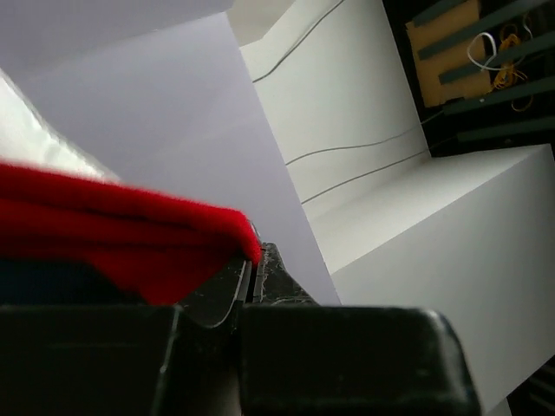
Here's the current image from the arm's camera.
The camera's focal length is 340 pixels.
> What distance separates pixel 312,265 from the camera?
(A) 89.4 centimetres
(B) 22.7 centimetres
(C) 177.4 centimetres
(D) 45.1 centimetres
(A)
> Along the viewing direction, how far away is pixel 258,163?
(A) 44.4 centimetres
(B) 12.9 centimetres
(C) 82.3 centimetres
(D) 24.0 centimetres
(C)
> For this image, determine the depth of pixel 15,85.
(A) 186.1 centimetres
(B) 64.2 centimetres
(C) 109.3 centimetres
(B)
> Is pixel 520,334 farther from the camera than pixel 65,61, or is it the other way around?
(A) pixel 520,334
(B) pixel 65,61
(A)
